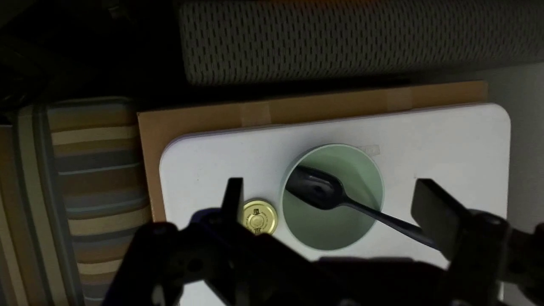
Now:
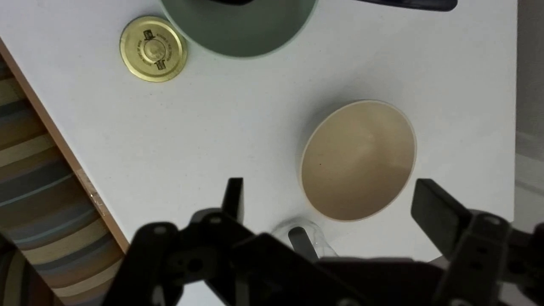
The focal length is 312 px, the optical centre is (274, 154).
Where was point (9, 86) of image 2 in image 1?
[142, 215]
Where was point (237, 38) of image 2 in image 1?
[317, 230]
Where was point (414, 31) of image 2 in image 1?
hidden
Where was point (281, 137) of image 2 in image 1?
hidden
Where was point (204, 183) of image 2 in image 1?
out of view
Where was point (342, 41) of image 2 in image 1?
[380, 230]
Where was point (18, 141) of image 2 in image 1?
hidden
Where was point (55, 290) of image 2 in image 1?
out of view
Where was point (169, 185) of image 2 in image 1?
out of view
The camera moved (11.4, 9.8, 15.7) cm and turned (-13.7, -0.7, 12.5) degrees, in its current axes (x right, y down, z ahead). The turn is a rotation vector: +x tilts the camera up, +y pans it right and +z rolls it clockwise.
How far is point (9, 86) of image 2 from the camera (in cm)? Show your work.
Same point in image 1: (142, 215)
Lens distortion: small
Without the rotation = (142, 215) rotated by (13.7, 0.7, -12.5) degrees = (158, 166)
Disparity in x = 158 - 9 = 149 px
Pixels from centre = 158 - 274 = -116 px
Depth = (focal length × move right - pixels from centre × move ahead) / disparity = (312 × 11.4 - (-116) × 15.7) / 149 = (3556.8 - (-1821.2)) / 149 = 5378 / 149 = 36.1 cm
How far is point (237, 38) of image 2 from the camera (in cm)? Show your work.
Same point in image 1: (317, 230)
Lens distortion: small
Without the rotation = (317, 230) rotated by (13.7, 0.7, -12.5) degrees = (327, 143)
Disparity in y = 143 - 38 = 105 px
Pixels from centre = 143 - 154 = -11 px
Depth = (focal length × move down - pixels from centre × move ahead) / disparity = (312 × 9.8 - (-11) × 15.7) / 105 = (3057.6 - (-172.7)) / 105 = 3230.3 / 105 = 30.8 cm
